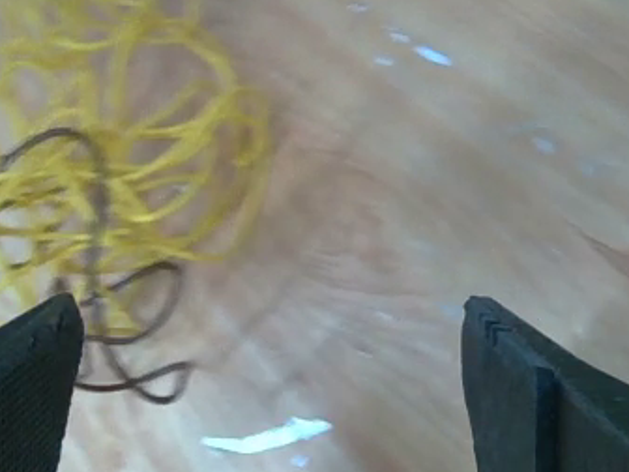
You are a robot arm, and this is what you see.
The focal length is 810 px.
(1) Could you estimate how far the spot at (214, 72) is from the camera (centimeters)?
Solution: Approximately 23.2 cm.
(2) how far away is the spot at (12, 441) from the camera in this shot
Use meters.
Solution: Approximately 0.112 m.
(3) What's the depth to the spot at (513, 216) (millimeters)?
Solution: Approximately 194 mm.
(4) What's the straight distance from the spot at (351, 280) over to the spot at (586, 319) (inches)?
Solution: Approximately 2.3 in.
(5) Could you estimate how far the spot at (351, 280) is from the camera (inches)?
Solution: Approximately 8.1 in.
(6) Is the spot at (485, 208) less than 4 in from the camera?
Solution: No.
